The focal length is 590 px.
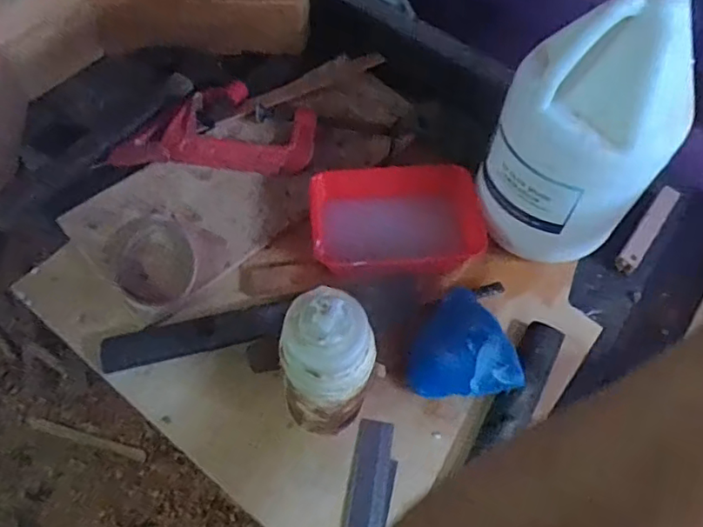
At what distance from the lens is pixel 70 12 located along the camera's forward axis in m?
0.818

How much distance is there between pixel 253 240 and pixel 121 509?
36.42 inches

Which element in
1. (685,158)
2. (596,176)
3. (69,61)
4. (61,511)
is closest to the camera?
(596,176)

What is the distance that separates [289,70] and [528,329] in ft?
1.595

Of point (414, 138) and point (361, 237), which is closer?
point (361, 237)

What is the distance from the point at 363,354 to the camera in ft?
1.304

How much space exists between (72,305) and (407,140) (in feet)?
1.341

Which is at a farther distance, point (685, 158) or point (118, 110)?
point (685, 158)

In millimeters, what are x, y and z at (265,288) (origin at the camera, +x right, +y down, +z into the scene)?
(-86, 25, 589)

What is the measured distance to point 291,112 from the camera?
69.4 cm

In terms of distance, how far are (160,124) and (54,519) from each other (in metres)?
0.956

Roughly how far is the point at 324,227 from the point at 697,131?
0.850m

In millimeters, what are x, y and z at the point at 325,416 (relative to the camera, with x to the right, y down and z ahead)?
(-20, 119, 456)

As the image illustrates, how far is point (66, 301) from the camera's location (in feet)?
1.908

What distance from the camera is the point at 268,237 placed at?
62.8 centimetres

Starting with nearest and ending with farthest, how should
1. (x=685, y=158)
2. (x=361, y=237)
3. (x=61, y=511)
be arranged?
1. (x=361, y=237)
2. (x=685, y=158)
3. (x=61, y=511)

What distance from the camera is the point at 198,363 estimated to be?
21.57 inches

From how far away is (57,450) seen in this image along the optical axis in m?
1.252

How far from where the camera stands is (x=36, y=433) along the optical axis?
4.101ft

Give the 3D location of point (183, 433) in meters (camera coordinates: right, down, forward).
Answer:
(-0.148, 0.149, 0.514)

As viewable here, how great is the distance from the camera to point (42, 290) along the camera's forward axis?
57.9 centimetres

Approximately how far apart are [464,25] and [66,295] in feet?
3.583

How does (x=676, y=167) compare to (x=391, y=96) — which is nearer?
(x=391, y=96)
